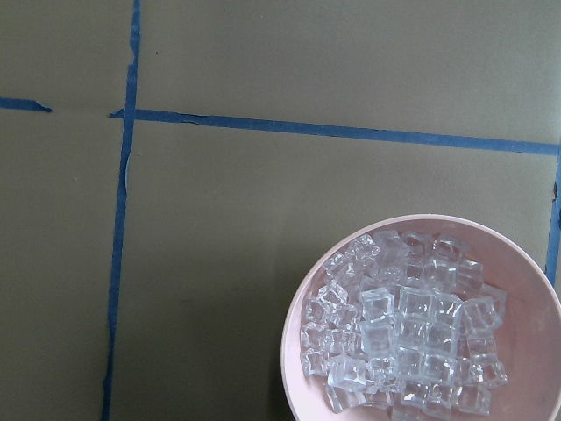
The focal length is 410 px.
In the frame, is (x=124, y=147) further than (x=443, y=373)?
Yes

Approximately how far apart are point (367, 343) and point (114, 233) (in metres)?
0.251

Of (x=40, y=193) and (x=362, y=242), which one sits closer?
(x=362, y=242)

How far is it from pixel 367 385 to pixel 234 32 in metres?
0.330

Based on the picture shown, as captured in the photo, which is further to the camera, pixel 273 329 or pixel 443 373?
pixel 273 329

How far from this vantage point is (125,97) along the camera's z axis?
0.380 m

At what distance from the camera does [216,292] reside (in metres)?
0.386

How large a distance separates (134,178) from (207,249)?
0.315 feet

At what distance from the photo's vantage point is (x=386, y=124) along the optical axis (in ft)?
1.232

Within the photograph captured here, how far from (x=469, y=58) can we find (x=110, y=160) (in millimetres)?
346

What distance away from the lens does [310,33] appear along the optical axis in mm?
374

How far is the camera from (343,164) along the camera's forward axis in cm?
37.8

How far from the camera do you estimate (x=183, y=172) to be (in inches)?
15.03

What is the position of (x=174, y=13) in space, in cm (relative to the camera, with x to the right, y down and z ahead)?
(-9.9, -18.2, 37.6)

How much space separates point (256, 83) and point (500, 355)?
1.038 ft

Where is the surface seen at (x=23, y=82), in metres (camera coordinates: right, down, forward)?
(-0.245, -0.120, 0.382)

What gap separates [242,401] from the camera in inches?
15.30

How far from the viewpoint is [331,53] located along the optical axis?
374 mm

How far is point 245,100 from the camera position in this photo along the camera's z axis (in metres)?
0.378

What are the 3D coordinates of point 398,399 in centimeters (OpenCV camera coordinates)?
(9.7, 15.9, 33.8)

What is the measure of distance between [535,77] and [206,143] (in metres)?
0.308
